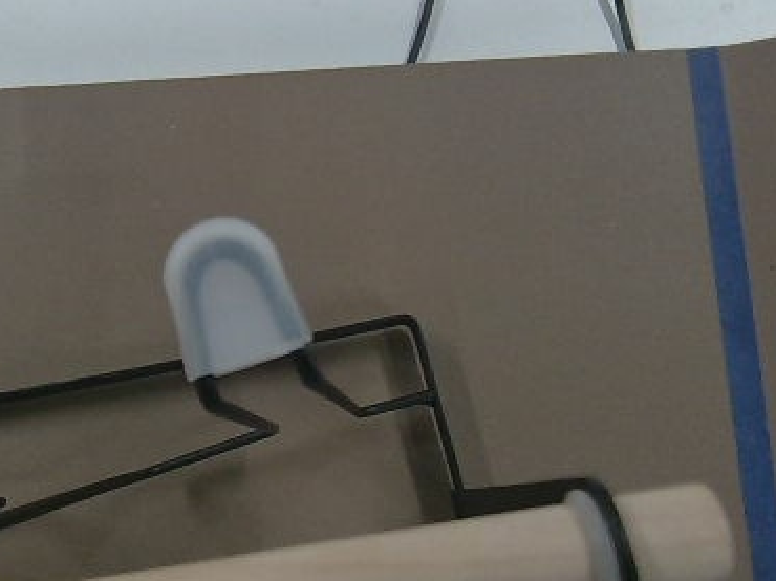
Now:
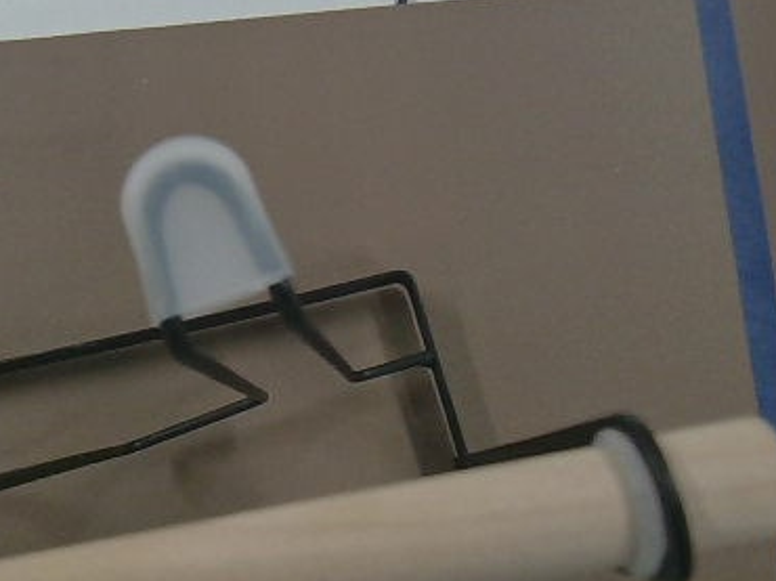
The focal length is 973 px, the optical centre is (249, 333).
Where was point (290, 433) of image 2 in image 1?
[298, 462]
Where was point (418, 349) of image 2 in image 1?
[420, 387]
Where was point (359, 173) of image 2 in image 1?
[370, 220]
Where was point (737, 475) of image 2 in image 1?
[682, 534]
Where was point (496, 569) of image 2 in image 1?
out of view
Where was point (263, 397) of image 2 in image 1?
[275, 429]
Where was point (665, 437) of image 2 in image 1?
[623, 499]
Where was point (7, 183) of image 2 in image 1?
[40, 220]
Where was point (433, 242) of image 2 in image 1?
[437, 287]
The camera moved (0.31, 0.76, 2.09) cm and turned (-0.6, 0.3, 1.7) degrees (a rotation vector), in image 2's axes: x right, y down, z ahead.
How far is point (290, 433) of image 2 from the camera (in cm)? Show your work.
Match in image 1: (298, 462)
Lens distortion: small
Without the rotation = (298, 462) rotated by (0.6, -0.3, -1.7) degrees = (296, 450)
Shift in y = 450 - 433 = 17 px
Pixels from centre = 450 - 333 = 117 px
Depth = (focal length × move down - pixels from centre × move ahead) / shift = (973 × 0.76 - 117 × 2.09) / 17 = (739.48 - 244.53) / 17 = 494.95 / 17 = 29.1 cm
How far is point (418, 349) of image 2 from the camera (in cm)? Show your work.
Match in image 1: (420, 387)
Lens distortion: small
Without the rotation = (420, 387) rotated by (0.6, -0.3, -1.7) degrees = (416, 372)
Shift in y = 372 - 349 = 23 px
Pixels from centre = 372 - 333 = 39 px
Depth = (focal length × move down - pixels from centre × move ahead) / shift = (973 × 0.76 - 39 × 2.09) / 23 = (739.48 - 81.51) / 23 = 657.97 / 23 = 28.6 cm
